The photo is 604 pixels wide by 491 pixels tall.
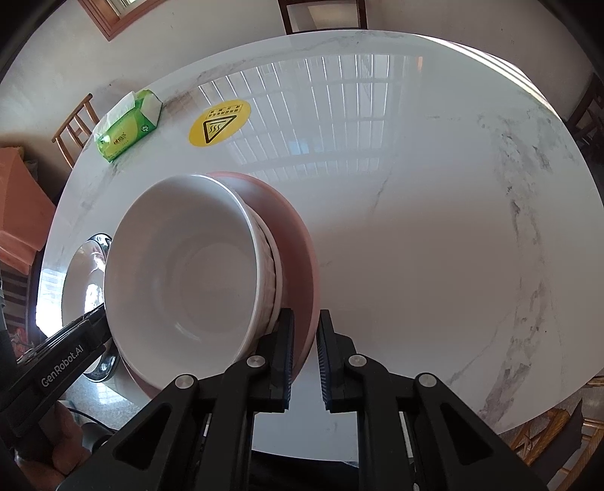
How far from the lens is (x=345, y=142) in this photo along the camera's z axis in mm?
222

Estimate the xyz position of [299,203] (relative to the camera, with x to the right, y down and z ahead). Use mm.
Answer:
(-1, -49, 210)

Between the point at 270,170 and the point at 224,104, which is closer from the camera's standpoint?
the point at 270,170

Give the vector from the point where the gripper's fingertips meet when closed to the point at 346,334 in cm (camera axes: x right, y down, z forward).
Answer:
(3.4, 2.4, 4.3)

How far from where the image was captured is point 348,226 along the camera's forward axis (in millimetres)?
196

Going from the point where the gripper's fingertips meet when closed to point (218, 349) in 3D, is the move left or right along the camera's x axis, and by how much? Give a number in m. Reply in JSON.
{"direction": "left", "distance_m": 0.053}

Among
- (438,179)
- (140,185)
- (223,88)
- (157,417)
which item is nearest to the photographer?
(157,417)

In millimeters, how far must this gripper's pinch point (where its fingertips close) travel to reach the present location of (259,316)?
42

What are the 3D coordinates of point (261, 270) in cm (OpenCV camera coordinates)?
(-1.6, 0.6, 9.6)

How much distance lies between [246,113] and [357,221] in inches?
8.56

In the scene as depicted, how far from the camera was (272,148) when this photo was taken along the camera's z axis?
0.779 ft

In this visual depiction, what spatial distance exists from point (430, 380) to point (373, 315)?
0.362 ft

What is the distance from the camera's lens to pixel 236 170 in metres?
0.237

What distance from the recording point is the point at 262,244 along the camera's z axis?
3.98 inches

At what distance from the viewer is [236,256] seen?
5.78 inches

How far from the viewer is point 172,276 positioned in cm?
14.7

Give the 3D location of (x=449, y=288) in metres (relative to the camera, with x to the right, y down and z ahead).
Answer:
(0.124, 0.027, 0.164)

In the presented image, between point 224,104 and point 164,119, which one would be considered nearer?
point 224,104

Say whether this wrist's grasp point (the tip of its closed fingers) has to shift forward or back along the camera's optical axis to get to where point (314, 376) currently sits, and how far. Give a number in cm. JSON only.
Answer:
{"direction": "forward", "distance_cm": 3.8}

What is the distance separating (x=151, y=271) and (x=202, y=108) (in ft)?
0.993

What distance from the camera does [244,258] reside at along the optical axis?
0.145m

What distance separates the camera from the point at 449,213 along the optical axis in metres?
0.181

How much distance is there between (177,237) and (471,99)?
16.23 inches

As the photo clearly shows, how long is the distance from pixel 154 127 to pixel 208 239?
339 millimetres

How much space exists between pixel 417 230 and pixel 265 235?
0.453 ft

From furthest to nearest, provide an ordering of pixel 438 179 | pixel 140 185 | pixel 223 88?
pixel 223 88 → pixel 140 185 → pixel 438 179

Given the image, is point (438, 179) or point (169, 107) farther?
point (169, 107)
